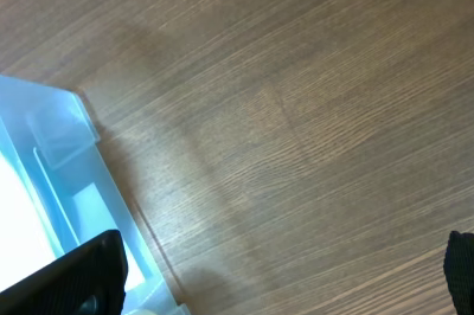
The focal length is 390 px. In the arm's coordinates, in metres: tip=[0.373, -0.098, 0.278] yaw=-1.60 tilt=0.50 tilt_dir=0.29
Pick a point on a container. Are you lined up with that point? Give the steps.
Container: at (10, 116)
Where the gripper would land: (345, 158)
Offset right in the picture ≈ -0.277 m
Offset up in the picture ≈ 0.038 m
Picture right, in the arm's axes = (cos(yaw), sin(yaw)) = (cos(-1.60), sin(-1.60)) = (-0.029, -1.000)
Picture up, in the arm's axes = (-sin(yaw), cos(yaw)) = (1.000, -0.029)
Move = offset right × picture right + offset up × picture up = -0.277 × (-0.029, -1.000) + 0.038 × (1.000, -0.029) = (0.046, 0.276) m
New position = tip + move = (0.373, -0.098) + (0.046, 0.276) = (0.419, 0.178) m
Distance to move = √(0.046² + 0.276²) = 0.280 m
Lined up (within 0.02 m)? 0.280 ≥ 0.02, so no
